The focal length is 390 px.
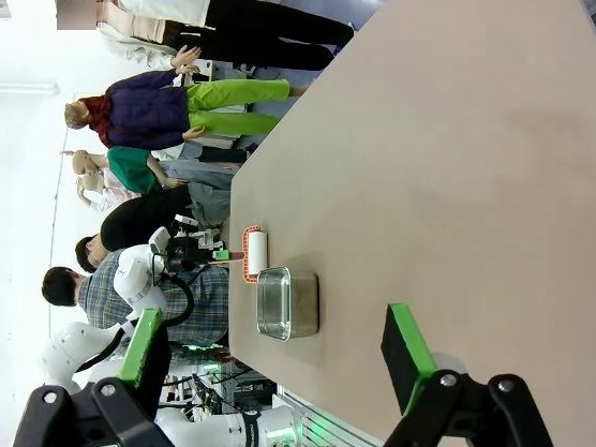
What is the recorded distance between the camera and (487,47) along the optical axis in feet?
1.078

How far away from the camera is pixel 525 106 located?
29.1 cm

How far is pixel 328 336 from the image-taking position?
60.2cm

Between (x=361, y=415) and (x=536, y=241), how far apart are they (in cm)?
34.2

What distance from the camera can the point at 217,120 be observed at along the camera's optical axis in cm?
289.7

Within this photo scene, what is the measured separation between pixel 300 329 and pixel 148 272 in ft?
1.628

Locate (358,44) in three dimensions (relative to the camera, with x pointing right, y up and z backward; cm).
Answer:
(9.8, 28.1, -56.5)

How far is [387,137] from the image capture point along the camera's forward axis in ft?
1.612

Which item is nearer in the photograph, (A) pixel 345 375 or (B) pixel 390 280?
(B) pixel 390 280

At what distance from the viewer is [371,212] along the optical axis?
518 mm

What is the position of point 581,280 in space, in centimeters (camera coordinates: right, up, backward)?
(21.4, -4.3, -23.6)

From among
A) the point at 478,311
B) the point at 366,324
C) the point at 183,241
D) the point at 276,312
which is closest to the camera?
the point at 478,311

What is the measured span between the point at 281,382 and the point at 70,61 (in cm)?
560.0

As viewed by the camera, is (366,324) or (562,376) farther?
(366,324)

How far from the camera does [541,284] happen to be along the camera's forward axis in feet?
0.889

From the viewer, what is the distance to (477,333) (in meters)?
0.329

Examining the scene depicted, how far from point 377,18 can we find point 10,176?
529.0cm
